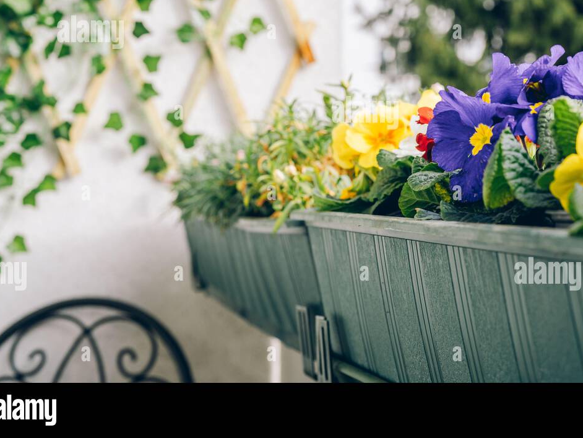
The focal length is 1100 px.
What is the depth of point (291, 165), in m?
1.366
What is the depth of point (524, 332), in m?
0.811
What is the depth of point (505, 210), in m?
0.874
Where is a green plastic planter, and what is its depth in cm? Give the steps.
Pixel: (257, 271)
Edge pixels: (187, 221), (317, 310)
Span in the image = sqrt((317 - 187)^2 + (310 - 221)^2) = 158 px
Physical span: about 20.4 cm
Depth = focal length * physical span / span in the image = 1100 * 20.4 / 158 = 142.0 cm
